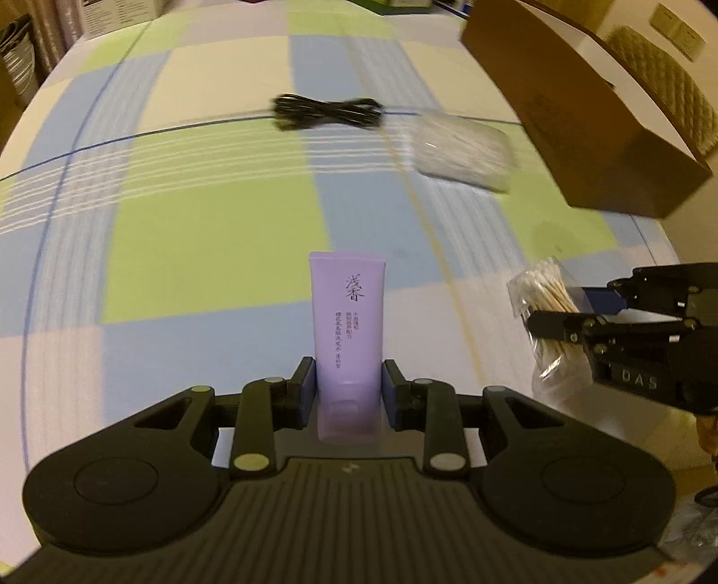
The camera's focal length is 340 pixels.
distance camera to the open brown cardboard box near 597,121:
8.3 in
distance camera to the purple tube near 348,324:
5.3 in
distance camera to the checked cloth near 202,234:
7.7 in
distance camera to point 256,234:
8.0 in
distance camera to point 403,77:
12.2 in
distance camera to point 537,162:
11.4 in
